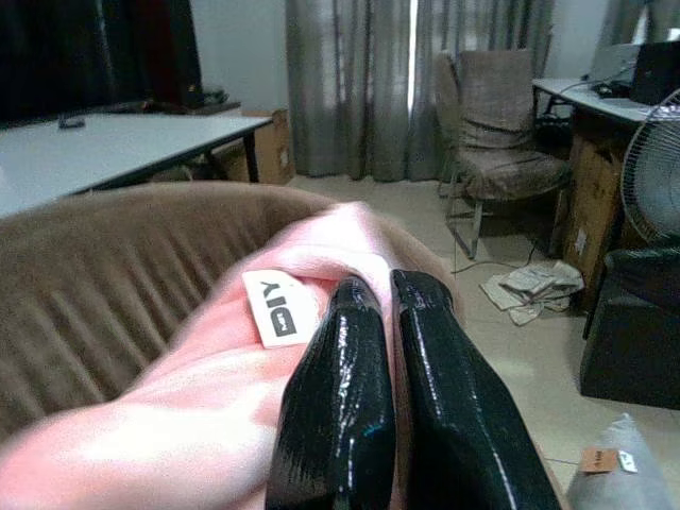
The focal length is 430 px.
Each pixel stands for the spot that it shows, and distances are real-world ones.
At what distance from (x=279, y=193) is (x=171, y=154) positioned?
31.8cm

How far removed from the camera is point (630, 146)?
983 millimetres

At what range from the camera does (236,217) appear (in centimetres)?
68.4

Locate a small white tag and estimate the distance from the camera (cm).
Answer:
[278,308], 12.7 cm

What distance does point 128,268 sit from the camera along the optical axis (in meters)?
0.58

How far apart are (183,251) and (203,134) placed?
1.753 ft

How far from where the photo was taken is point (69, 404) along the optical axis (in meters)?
0.50

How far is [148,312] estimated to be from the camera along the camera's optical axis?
1.908ft

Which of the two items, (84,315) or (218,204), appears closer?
(84,315)

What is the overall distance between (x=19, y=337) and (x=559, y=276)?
1.50 m

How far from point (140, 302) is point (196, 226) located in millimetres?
137

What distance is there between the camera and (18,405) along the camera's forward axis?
45.9 cm

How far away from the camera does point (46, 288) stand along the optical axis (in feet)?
1.68

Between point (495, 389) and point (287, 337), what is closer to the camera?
point (495, 389)

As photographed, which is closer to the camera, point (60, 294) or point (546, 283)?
point (60, 294)

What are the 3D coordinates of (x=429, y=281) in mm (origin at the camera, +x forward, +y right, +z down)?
(91, 18, 6)

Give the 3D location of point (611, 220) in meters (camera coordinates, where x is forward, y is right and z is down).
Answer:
(1.256, 0.784, -0.097)

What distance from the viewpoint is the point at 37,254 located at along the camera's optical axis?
1.719 ft
